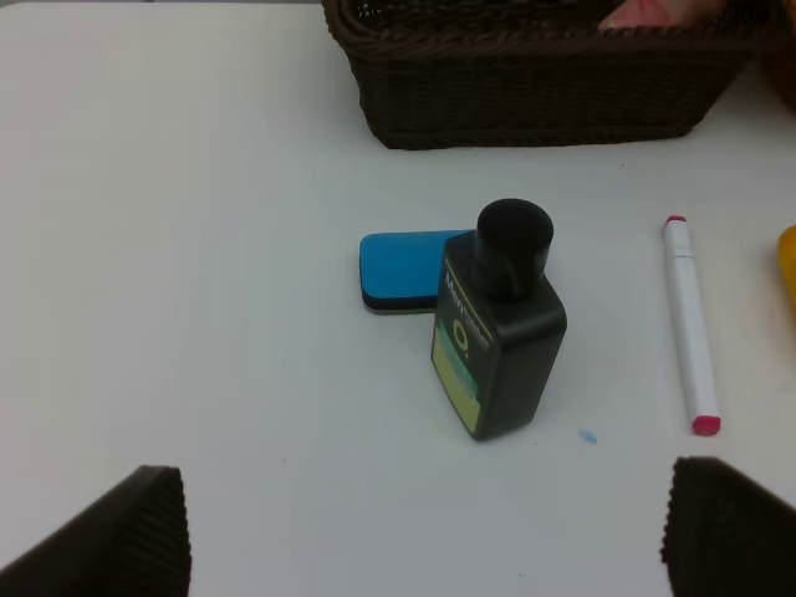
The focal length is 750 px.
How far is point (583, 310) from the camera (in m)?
0.456
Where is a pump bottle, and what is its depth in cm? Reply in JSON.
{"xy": [498, 328], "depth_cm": 32.3}
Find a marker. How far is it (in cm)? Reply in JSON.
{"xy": [690, 326], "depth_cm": 43.5}
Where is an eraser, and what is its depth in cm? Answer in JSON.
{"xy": [404, 269], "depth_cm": 44.5}
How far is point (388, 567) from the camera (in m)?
0.361
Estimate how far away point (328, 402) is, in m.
0.409
